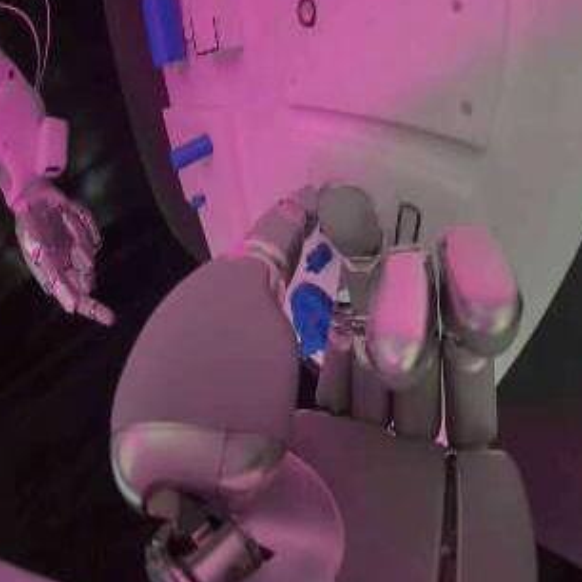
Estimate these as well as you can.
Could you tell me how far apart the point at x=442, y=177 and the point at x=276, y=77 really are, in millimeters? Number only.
104
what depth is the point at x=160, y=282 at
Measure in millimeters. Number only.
1056
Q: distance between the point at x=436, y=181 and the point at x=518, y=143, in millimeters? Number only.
38
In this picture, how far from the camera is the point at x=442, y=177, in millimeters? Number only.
97
